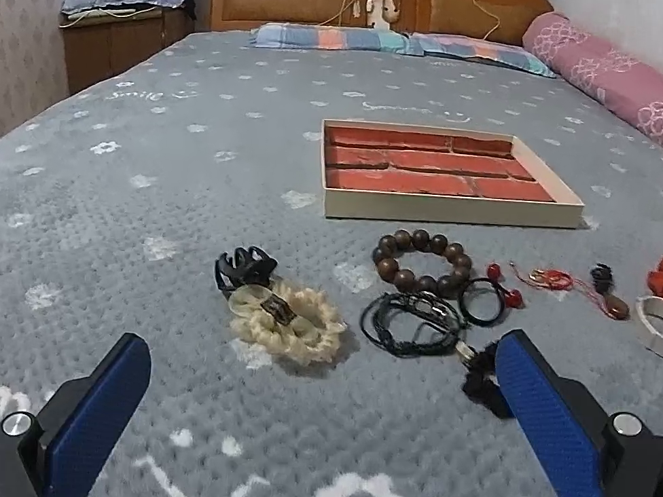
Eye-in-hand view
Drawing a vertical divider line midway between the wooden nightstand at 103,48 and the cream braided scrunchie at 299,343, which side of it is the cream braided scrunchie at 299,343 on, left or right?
right
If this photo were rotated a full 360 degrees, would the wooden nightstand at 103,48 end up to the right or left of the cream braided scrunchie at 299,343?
left
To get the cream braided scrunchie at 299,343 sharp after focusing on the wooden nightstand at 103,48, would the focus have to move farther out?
no
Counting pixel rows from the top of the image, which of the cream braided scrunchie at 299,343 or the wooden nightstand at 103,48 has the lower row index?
the wooden nightstand
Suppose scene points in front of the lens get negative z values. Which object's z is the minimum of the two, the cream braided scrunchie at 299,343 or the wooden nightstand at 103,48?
the wooden nightstand
